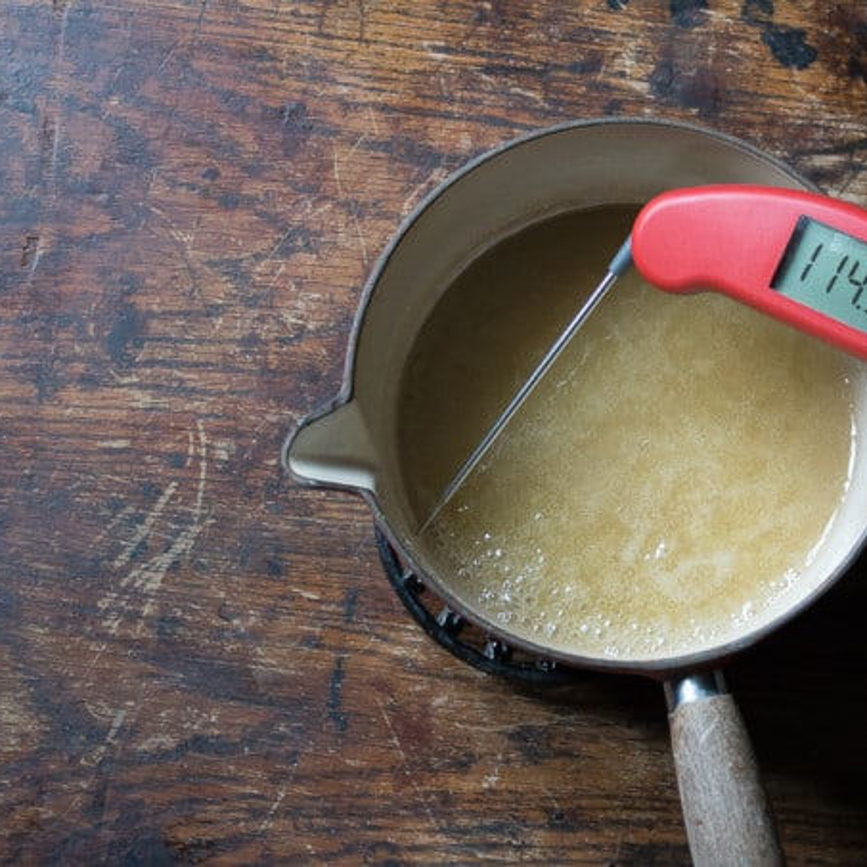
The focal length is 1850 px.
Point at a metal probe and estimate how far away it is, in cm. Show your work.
Location: (534, 376)
Edge pixels: (420, 529), (630, 238)
Apparent span = √((630 − 420)² + (529 − 238)²) = 359 px
Real span ≈ 11.3 cm
Depth = focal length × real span / apparent span = 1850 × 11.3 / 359 = 58.2 cm
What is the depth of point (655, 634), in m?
0.588
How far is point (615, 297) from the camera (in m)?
0.611
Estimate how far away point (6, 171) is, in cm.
64.2
